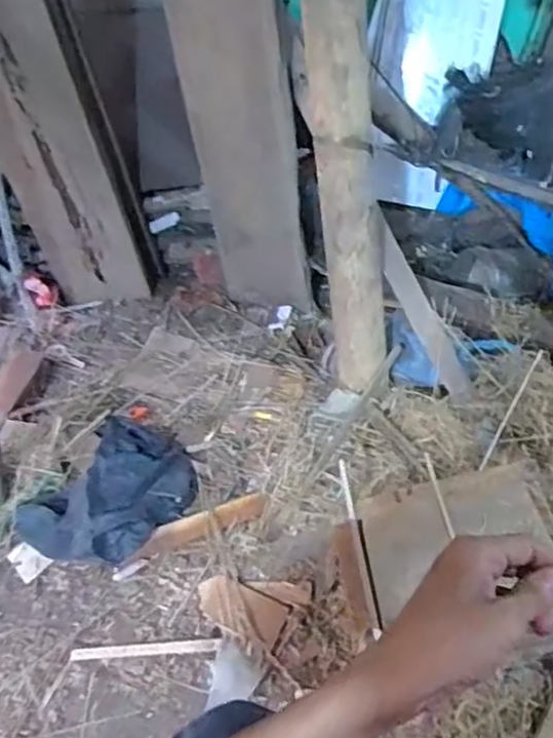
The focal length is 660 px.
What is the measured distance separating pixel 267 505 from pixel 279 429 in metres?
0.127

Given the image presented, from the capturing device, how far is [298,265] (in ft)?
4.037

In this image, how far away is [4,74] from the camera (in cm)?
108.0

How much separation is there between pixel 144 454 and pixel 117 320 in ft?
1.222

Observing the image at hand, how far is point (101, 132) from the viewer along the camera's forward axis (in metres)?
1.197

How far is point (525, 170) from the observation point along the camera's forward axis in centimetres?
99.3

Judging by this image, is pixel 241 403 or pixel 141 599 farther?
pixel 241 403

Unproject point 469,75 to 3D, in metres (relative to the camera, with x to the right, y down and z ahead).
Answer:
(0.354, -0.541, 1.150)

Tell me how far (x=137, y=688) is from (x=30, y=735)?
0.450 ft

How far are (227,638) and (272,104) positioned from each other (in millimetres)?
796

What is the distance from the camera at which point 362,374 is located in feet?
3.416

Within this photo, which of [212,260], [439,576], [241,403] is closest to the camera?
[439,576]

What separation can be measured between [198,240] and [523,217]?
0.609 metres

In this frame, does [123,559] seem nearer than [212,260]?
Yes

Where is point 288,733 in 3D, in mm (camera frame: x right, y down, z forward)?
(8, 176, 330)

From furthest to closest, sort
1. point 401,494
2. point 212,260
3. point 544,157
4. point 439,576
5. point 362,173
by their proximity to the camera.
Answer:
point 212,260 > point 544,157 > point 362,173 > point 401,494 > point 439,576

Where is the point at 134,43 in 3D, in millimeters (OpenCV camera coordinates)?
(-285, -668, 1366)

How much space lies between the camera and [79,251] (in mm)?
1330

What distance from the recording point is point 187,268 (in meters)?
1.406

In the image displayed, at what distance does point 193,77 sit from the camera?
1.041m

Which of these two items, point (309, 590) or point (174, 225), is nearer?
point (309, 590)

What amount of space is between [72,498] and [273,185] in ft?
1.992

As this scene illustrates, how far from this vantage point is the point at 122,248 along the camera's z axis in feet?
4.305
